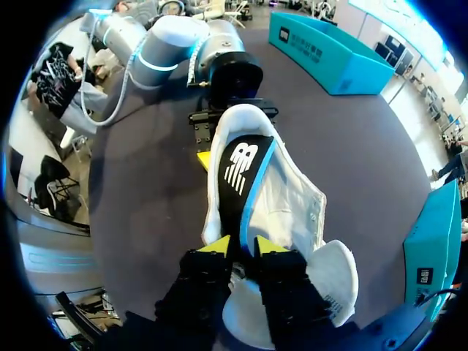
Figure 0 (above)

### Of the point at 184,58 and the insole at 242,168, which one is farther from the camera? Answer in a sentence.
Looking at the insole at 242,168 and the point at 184,58, the one further back is the point at 184,58.

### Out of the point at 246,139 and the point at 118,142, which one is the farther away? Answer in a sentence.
Of the pair the point at 246,139 and the point at 118,142, the one farther out is the point at 118,142.

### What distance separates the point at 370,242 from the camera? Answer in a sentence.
The photo places the point at 370,242 at a depth of 19.4 cm.

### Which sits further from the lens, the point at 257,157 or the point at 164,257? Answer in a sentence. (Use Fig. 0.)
Between the point at 164,257 and the point at 257,157, the more distant from the lens is the point at 164,257.

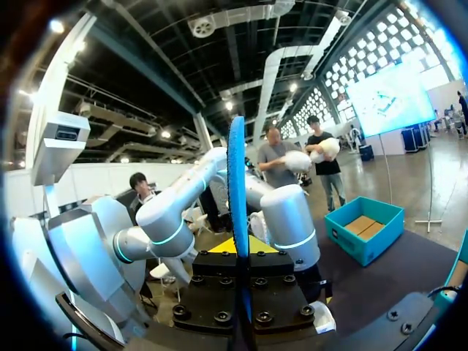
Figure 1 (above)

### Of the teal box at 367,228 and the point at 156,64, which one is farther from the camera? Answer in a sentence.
Seen from the camera, of the point at 156,64 and the teal box at 367,228 the further one is the point at 156,64.

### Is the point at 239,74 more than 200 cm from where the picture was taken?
yes

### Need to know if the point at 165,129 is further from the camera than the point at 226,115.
no

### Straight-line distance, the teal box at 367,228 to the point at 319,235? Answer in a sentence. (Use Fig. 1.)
A string stretched from the teal box at 367,228 to the point at 319,235 would measure 30.9 cm.

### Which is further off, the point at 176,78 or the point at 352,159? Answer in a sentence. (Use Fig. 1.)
Of the point at 176,78 and the point at 352,159, the more distant from the viewpoint is the point at 352,159.

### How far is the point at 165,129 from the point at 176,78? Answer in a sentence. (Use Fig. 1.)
The straight-line distance between the point at 165,129 and the point at 176,78 is 212.9 cm.

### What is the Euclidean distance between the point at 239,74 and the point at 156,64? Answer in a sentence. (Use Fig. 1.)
The actual distance between the point at 239,74 and the point at 156,64 is close to 266.7 cm.

